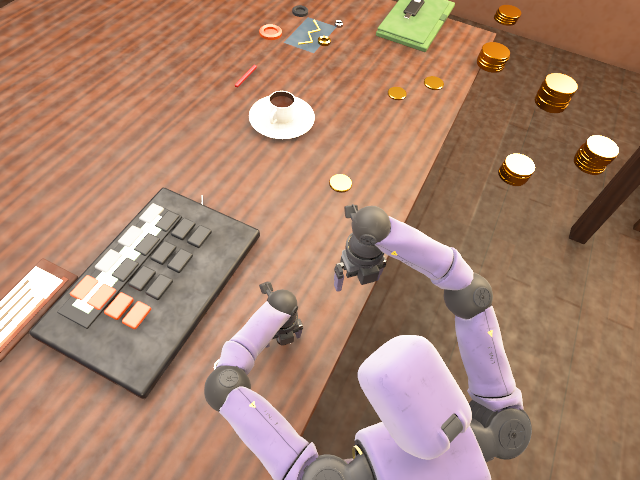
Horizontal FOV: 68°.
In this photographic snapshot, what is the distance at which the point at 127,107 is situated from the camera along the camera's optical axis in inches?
63.83

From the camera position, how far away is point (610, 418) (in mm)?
1944

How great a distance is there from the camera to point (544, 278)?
2.310 m

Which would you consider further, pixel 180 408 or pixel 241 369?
pixel 180 408

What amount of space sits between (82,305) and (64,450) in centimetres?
32.2

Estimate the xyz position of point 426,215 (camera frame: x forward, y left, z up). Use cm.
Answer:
(248.4, -55.3, 12.7)

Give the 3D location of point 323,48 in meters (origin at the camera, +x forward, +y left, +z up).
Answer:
(1.888, -0.014, 0.756)

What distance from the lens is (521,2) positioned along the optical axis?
3339 mm

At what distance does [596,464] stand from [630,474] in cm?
12.7

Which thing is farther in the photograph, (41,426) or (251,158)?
(251,158)

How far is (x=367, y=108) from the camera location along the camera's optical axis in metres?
1.701

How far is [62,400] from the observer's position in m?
1.068

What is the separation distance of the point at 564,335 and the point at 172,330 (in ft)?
5.817

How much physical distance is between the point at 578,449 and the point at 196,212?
1706mm

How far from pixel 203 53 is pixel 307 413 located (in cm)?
138.7

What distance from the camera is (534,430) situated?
189.6 centimetres

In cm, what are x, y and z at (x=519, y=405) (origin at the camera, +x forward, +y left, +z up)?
(82.5, -34.4, -28.5)

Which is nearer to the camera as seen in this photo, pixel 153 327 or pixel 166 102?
pixel 153 327

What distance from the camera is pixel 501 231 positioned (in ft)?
8.061

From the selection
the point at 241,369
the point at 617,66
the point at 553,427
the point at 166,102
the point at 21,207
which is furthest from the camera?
the point at 617,66

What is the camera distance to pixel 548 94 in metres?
1.708

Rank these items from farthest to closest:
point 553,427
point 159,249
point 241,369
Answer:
point 553,427 > point 159,249 > point 241,369

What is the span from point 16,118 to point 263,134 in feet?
2.636
